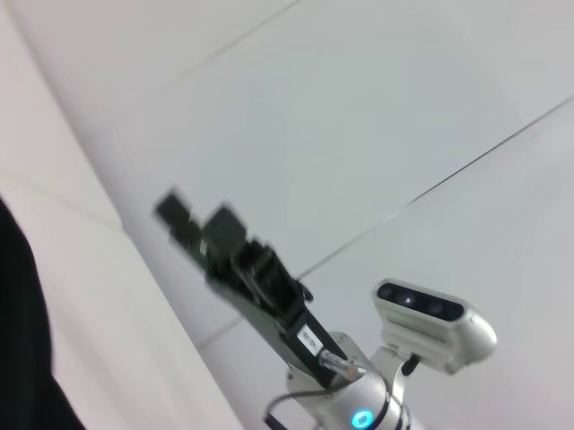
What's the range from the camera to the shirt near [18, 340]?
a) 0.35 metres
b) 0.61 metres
a) 0.35 metres

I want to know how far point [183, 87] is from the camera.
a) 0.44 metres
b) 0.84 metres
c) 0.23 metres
b) 0.84 metres

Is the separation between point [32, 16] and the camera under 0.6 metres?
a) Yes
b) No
b) No

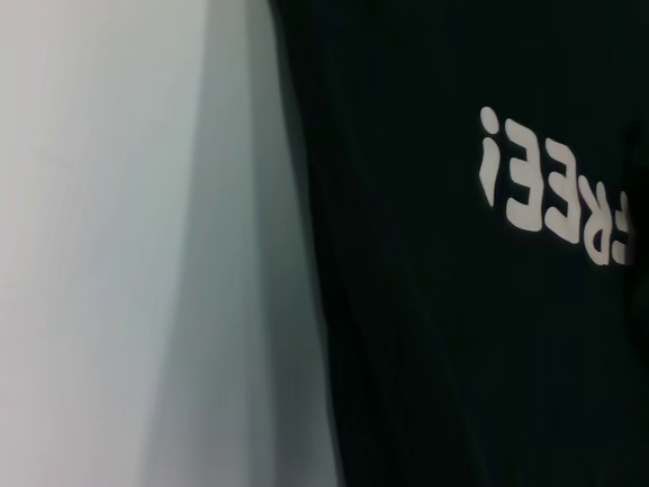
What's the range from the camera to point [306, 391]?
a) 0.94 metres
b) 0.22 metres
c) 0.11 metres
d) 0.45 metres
b) 0.22 metres

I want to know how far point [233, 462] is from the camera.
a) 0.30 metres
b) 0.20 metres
b) 0.20 metres

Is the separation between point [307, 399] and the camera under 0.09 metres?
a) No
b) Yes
a) No

